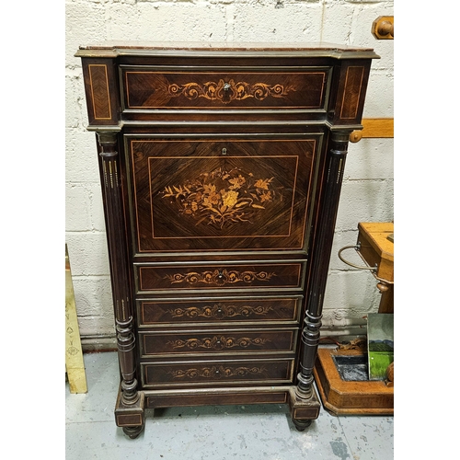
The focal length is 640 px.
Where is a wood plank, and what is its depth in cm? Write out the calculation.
Pixel: (73, 337)
Edges: (65, 245), (78, 392)
Size in the image = sqrt((78 - 65)^2 + (392 - 245)^2) = 148 px
Real size ≈ 61.1 cm
Distance from the camera = focal length * real size / size in the image = 640 * 61.1 / 148 = 264.2 cm
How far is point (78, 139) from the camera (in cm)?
256.3
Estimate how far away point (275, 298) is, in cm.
234.4
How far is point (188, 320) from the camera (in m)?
2.363
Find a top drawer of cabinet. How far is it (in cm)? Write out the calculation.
Pixel: (224, 87)
Edges: (122, 87), (327, 87)
Size in the image = 327 - 122 = 205 px
Real size ≈ 64.0 cm
Distance from the camera = focal length * real size / size in the image = 640 * 64.0 / 205 = 199.8 cm
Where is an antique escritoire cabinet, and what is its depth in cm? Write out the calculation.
Pixel: (222, 213)
Edges: (205, 404), (230, 45)
Size in the image = sqrt((230 - 205)^2 + (404 - 45)^2) = 360 px
Real size ≈ 121.5 cm
Distance from the camera = focal length * real size / size in the image = 640 * 121.5 / 360 = 216.0 cm
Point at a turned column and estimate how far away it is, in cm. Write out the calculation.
Pixel: (119, 263)
Edges: (106, 132), (132, 403)
Size in the image = sqrt((132 - 106)^2 + (403 - 132)^2) = 272 px
Real size ≈ 92.0 cm
Distance from the camera = focal length * real size / size in the image = 640 * 92.0 / 272 = 216.5 cm
